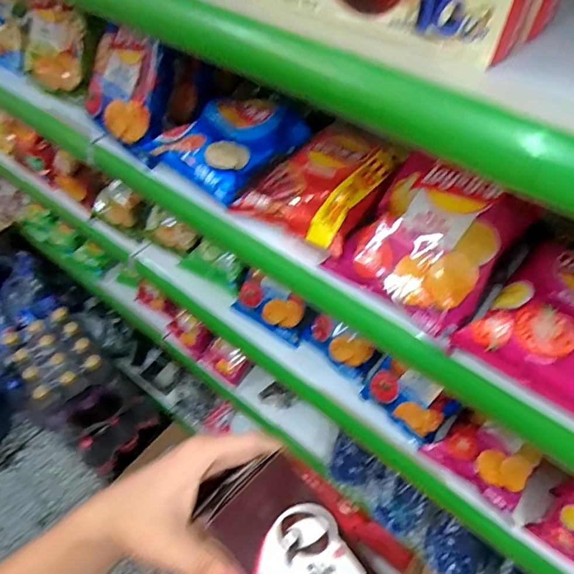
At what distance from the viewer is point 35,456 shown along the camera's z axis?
54.43 inches

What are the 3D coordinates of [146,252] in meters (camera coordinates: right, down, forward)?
(-0.273, -0.067, 0.869)

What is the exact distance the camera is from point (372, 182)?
523 millimetres

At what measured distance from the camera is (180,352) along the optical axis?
3.653ft

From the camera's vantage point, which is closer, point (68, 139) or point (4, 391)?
point (68, 139)

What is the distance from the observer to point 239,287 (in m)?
0.78

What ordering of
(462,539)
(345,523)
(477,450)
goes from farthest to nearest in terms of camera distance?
(345,523) > (462,539) > (477,450)

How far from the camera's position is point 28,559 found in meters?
0.29

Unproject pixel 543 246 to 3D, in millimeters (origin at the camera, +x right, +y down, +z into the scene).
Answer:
(266, -42, 463)

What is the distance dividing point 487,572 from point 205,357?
2.304 ft

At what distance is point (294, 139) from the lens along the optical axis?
0.60 m

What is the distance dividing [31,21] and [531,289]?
0.81 meters

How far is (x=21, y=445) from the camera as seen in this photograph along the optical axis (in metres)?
1.39

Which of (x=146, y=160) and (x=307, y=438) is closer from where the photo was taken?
(x=146, y=160)

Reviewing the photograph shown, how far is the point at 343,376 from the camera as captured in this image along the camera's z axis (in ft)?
2.35

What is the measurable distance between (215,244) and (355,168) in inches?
14.00

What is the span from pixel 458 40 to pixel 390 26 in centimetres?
5.4

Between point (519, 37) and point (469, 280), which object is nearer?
point (519, 37)

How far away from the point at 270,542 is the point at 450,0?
0.35 meters

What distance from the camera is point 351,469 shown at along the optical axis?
87.5cm

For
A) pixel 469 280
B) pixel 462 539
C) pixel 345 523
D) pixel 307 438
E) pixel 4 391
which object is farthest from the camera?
pixel 4 391

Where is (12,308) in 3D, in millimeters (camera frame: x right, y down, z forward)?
(-773, 62, 1263)

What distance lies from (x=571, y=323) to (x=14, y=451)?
5.044ft
